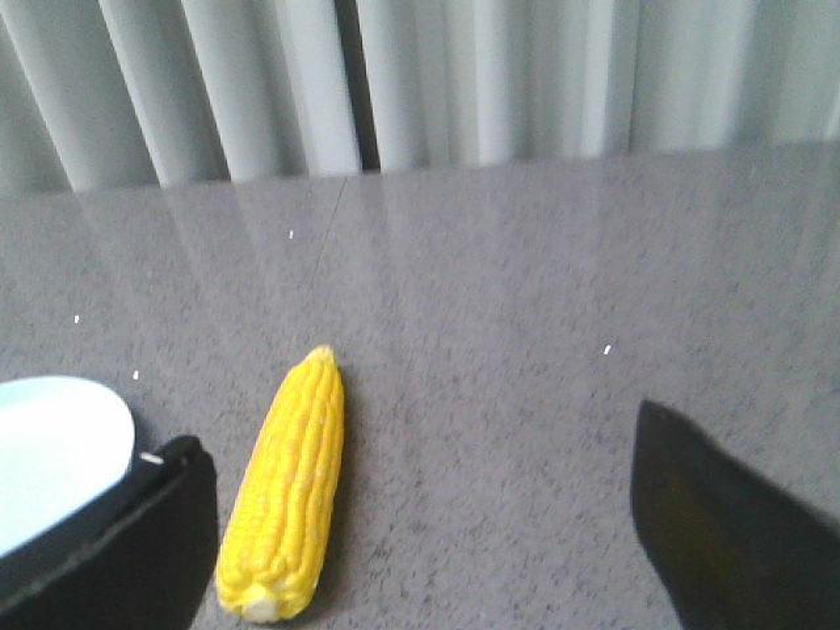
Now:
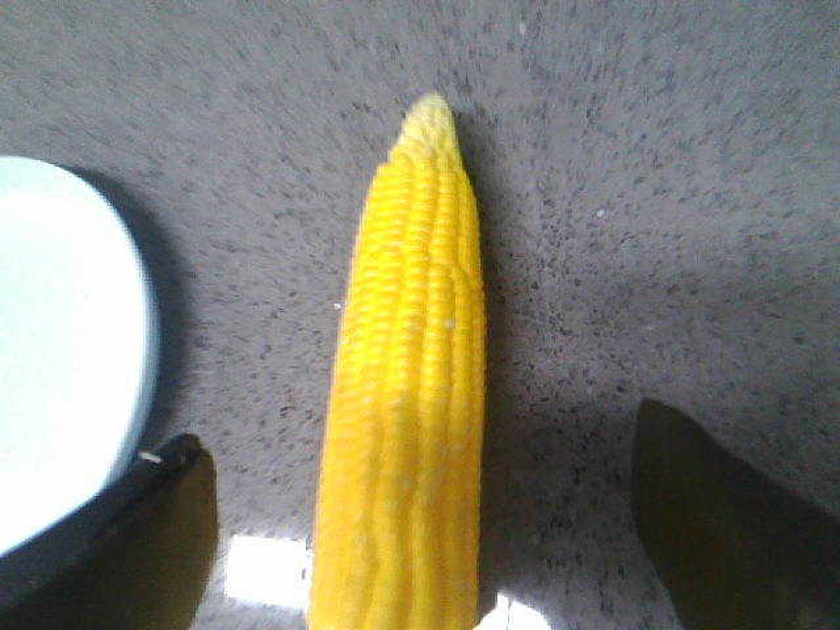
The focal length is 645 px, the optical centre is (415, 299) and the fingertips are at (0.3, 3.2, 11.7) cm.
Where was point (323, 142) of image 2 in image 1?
[258, 379]
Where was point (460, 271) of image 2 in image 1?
[330, 405]
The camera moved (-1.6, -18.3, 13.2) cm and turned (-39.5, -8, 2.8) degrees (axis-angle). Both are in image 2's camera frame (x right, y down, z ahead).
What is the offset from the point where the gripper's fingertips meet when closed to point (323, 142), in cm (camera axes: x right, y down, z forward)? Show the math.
Same point in image 1: (258, 379)
Lens distortion: small
With the camera's turn undone = (258, 379) rotated by (39.5, 8, -2.8) degrees = (329, -100)
Parallax in y = -100 - 142 = -242 px
Pixels from centre = -100 - 299 = -399 px
Depth = (focal length · move down - pixels from centre · move ahead) / parallax = (645 · (-18.3) - (-399) · 13.2) / (-242) = (-11803.5 - (-5266.8)) / (-242) = -6536.7 / (-242) = 27.0 cm
Right of the camera = (x - centre x) · depth / focal length = (323 - 415) · 27.0 / 645 = -3.9 cm
Down from the camera = (y - centre y) · depth / focal length = (142 - 299) · 27.0 / 645 = -6.6 cm
Offset = (right, down, depth) - fingertips = (-3.9, -6.6, 27.0) - (0.3, 3.2, 11.7) = (-4.2, -9.8, 15.3) cm
If I closed now, would that point be between the fingertips? no
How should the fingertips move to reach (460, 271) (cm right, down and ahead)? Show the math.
Same point in image 1: (330, 405)
Lens distortion: small
With the camera's turn undone = (330, 405) rotated by (39.5, 8, -2.8) degrees = (413, -73)
Parallax in y = -73 - 271 = -344 px
Pixels from centre = -73 - 299 = -372 px
Depth = (focal length · move down - pixels from centre · move ahead) / parallax = (645 · (-18.3) - (-372) · 13.2) / (-344) = (-11803.5 - (-4910.4)) / (-344) = -6893.1 / (-344) = 20.0 cm
Right of the camera = (x - centre x) · depth / focal length = (460 - 415) · 20.0 / 645 = 1.4 cm
Down from the camera = (y - centre y) · depth / focal length = (271 - 299) · 20.0 / 645 = -0.9 cm
Offset = (right, down, depth) - fingertips = (1.4, -0.9, 20.0) - (0.3, 3.2, 11.7) = (1.1, -4.1, 8.3) cm
If I closed now, would that point be between the fingertips? no
